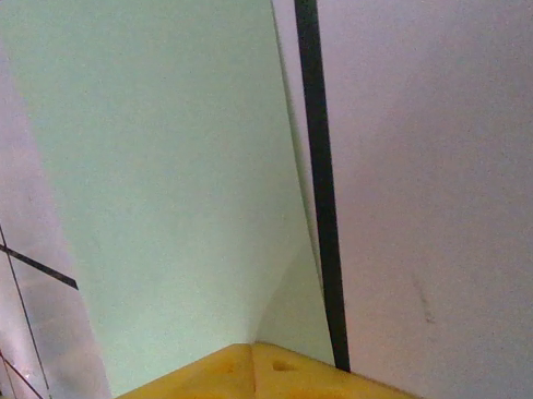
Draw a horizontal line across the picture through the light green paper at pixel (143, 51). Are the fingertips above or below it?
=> below
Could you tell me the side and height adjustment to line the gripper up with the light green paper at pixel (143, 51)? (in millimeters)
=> 23 mm left; 62 mm up
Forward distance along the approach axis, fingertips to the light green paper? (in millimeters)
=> 23 mm
